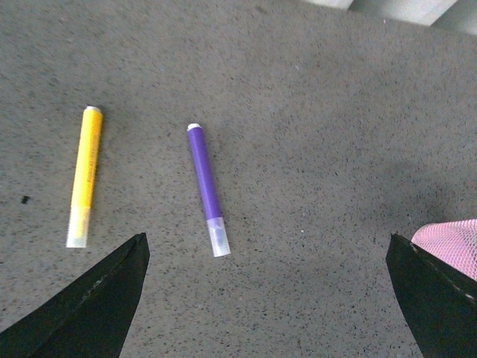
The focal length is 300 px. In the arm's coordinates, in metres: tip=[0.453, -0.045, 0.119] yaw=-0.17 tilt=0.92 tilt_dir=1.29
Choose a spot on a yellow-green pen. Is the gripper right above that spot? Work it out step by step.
Yellow-green pen: at (82, 199)
Spot straight below the gripper: (213, 281)
Gap right in the image ≈ -0.120 m
Gap up in the image ≈ 0.063 m
Image right, in the arm's axes = (cos(yaw), sin(yaw)) = (cos(-0.17), sin(-0.17)) = (0.986, -0.169)
Image up, in the arm's axes = (-sin(yaw), cos(yaw)) = (0.169, 0.986)
Move = gap right × image right + gap up × image up = -0.120 × (0.986, -0.169) + 0.063 × (0.169, 0.986) = (-0.108, 0.082) m
New position = tip + move = (0.453, -0.045) + (-0.108, 0.082) = (0.345, 0.037) m
Length of the move = √((-0.108)² + 0.082²) = 0.136 m
Lined up (within 0.02 m)? 0.136 ≥ 0.02, so no
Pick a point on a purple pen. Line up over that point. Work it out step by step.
Purple pen: at (212, 212)
Spot straight below the gripper: (213, 281)
Gap right in the image ≈ -0.006 m
Gap up in the image ≈ 0.060 m
Image right, in the arm's axes = (cos(yaw), sin(yaw)) = (cos(-0.17), sin(-0.17)) = (0.986, -0.169)
Image up, in the arm's axes = (-sin(yaw), cos(yaw)) = (0.169, 0.986)
Move = gap right × image right + gap up × image up = -0.006 × (0.986, -0.169) + 0.060 × (0.169, 0.986) = (0.004, 0.060) m
New position = tip + move = (0.453, -0.045) + (0.004, 0.060) = (0.457, 0.015) m
Length of the move = √(0.004² + 0.060²) = 0.060 m
Lined up to begin with (within 0.02 m)? 0.060 ≥ 0.02, so no
